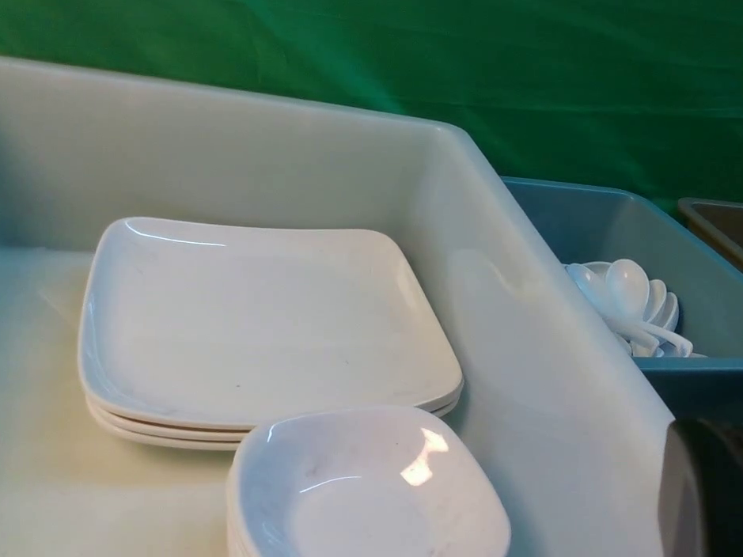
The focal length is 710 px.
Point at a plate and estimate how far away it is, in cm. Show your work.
Position in the image: (255, 326)
Endpoints: (82, 318), (445, 338)
Size in the image = sqrt((445 - 82)**2 + (338 - 318)**2) = 364 px
True size ~ 23.3 cm
Depth = focal length * true size / size in the image = 710 * 23.3 / 364 = 45.4 cm
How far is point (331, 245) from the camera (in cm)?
60.3
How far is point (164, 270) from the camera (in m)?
0.522
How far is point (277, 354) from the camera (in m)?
0.479
